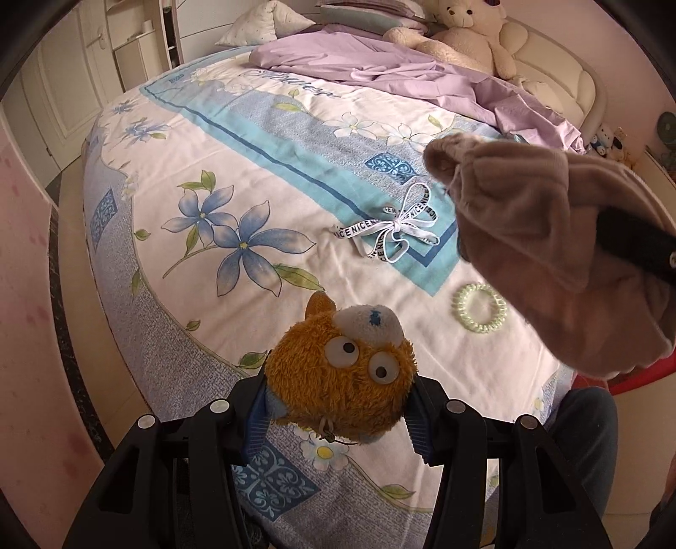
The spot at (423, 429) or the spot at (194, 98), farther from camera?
the spot at (194, 98)
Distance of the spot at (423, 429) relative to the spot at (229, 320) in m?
~0.224 meters
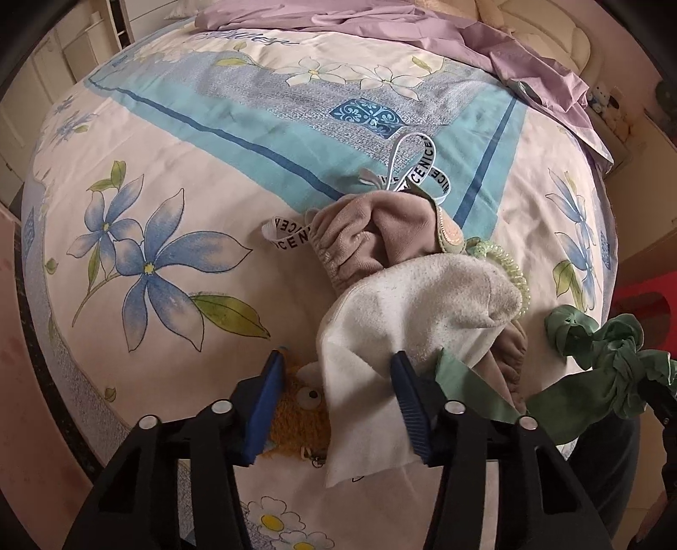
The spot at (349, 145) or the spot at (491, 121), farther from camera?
the spot at (491, 121)
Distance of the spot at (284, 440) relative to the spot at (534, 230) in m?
~0.279 meters
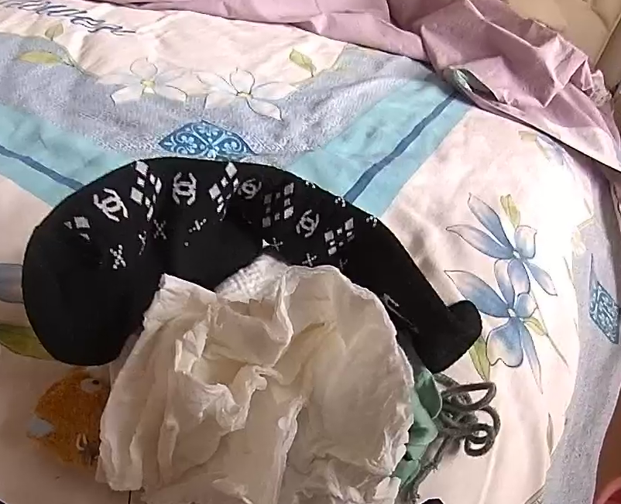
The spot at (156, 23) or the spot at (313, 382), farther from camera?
the spot at (156, 23)
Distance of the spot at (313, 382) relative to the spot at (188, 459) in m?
~0.058 meters
